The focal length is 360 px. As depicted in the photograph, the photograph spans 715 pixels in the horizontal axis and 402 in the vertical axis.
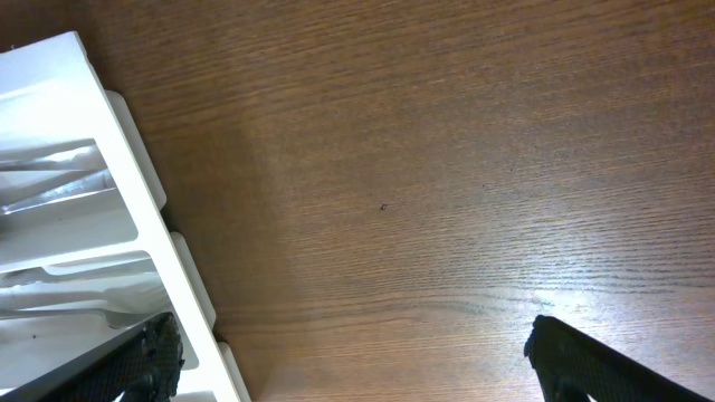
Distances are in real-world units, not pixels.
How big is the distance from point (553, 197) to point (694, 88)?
0.10 m

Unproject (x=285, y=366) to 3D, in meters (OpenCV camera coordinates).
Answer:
(-0.059, 0.145, 0.312)

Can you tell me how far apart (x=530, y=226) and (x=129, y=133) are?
27.5 cm

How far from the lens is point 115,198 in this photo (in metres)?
0.25

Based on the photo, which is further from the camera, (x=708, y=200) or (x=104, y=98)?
(x=708, y=200)

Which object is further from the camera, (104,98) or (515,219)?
(515,219)

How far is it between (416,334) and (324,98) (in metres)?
0.19

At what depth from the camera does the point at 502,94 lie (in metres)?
0.22

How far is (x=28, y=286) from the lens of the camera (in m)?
0.30

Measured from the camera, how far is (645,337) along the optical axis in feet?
0.87

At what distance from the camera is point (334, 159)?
24.4 cm

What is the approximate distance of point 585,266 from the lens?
0.823 feet

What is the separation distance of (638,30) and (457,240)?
16.0 cm

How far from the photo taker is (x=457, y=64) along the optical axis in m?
0.22

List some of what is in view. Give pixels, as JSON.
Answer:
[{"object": "tray", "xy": [133, 223]}]

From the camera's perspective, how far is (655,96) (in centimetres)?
21.0

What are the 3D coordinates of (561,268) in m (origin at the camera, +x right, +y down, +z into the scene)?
(0.146, 0.049, 0.253)

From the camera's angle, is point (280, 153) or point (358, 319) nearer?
point (280, 153)
